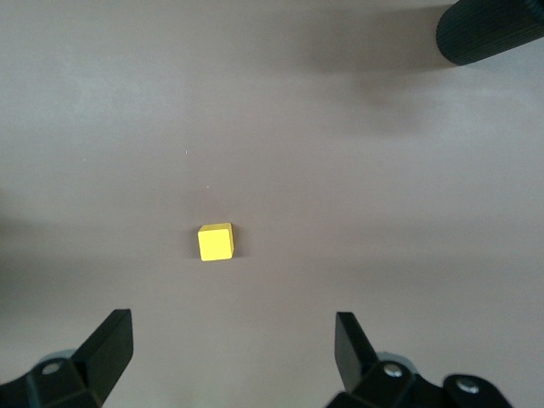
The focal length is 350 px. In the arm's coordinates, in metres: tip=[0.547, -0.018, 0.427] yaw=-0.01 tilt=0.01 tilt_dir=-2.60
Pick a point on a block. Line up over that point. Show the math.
Block: pixel (216, 243)
Going straight down, the gripper lands at: (254, 198)
Error right in the picture ≈ -0.060 m
Error up in the picture ≈ -0.064 m
Picture right, in the arm's axes = (cos(yaw), sin(yaw)) = (cos(-0.01), sin(-0.01)) = (1.000, -0.010)
Picture up, in the arm's axes = (-sin(yaw), cos(yaw)) = (0.010, 1.000)
Move = error right · picture right + error up · picture up = -0.060 · (1.000, -0.010) + (-0.064) · (0.010, 1.000) = (-0.061, -0.063) m
New position = tip + move = (0.547, -0.018) + (-0.061, -0.063) = (0.486, -0.081) m
Length of the move = √((-0.061)² + (-0.063)²) = 0.088 m
Lined up already (within 0.02 m)? 0.088 ≥ 0.02, so no
